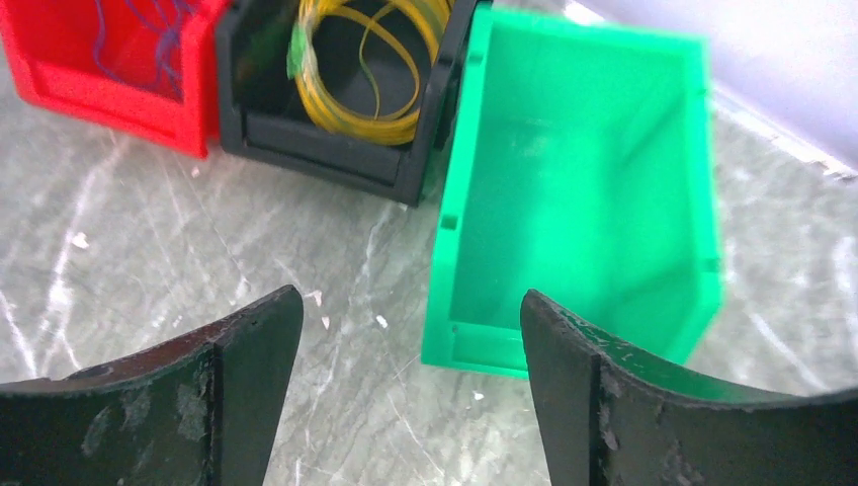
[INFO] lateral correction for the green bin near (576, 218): right by 9.7 centimeters
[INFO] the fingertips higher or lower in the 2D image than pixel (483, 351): higher
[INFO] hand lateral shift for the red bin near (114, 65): left by 20.5 centimeters
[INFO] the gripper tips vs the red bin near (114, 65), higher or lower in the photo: lower
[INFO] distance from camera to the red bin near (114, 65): 28.8 centimeters
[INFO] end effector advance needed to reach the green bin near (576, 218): 10.5 centimeters
